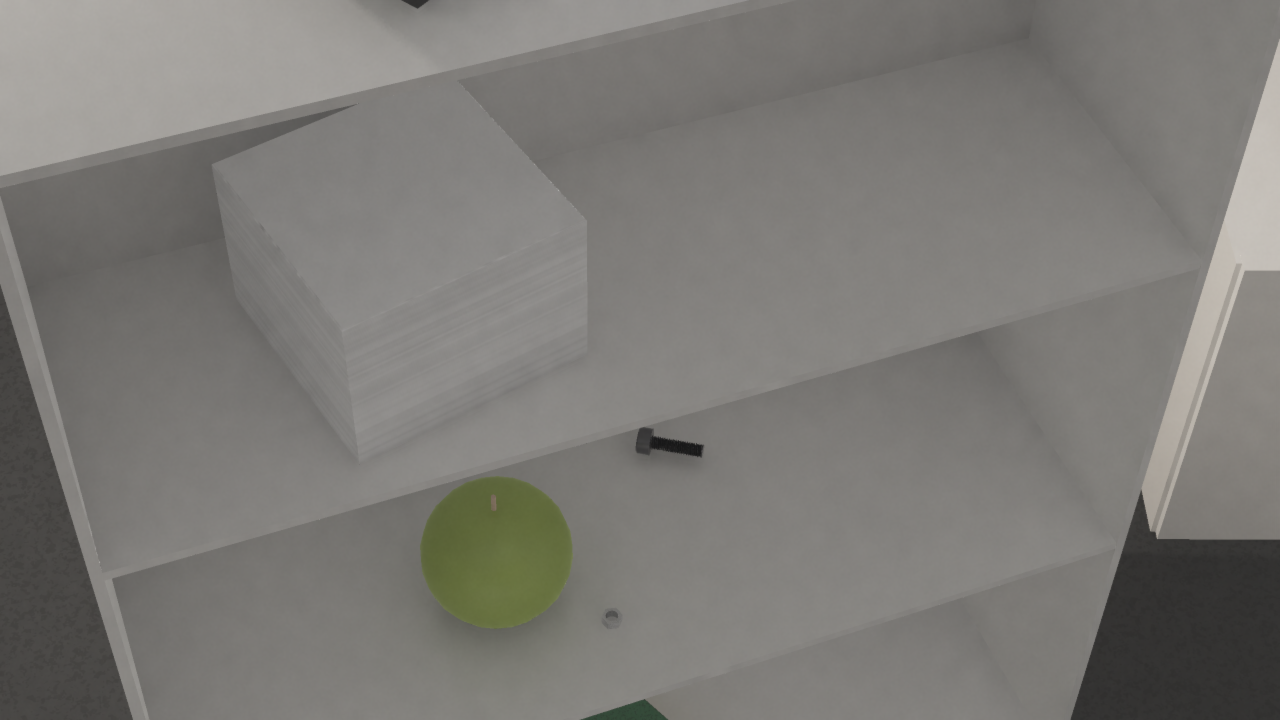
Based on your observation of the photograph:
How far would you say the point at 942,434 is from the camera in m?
1.197

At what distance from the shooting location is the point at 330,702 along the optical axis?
42.26 inches

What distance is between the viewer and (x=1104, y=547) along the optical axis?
1146 mm

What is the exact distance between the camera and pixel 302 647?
1.095 meters

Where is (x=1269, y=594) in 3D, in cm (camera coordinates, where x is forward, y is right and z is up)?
(140.1, 41.6, -15.5)

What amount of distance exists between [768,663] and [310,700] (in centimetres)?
37.4

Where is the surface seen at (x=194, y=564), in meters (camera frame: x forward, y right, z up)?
(1.129, -0.237, -0.109)

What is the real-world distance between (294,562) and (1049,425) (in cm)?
42.4

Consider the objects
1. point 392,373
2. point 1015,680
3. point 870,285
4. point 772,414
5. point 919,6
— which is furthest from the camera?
point 1015,680

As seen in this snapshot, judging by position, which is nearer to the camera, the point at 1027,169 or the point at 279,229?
the point at 279,229

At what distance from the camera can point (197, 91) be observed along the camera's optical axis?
725 mm

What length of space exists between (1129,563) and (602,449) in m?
0.426

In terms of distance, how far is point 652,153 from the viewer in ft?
3.372

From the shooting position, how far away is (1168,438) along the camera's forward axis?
54.67 inches

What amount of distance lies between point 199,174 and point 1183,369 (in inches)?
26.87

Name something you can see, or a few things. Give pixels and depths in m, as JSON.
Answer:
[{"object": "nut", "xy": [611, 623], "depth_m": 1.102}]

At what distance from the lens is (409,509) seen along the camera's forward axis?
1156 mm

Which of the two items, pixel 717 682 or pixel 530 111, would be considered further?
pixel 717 682
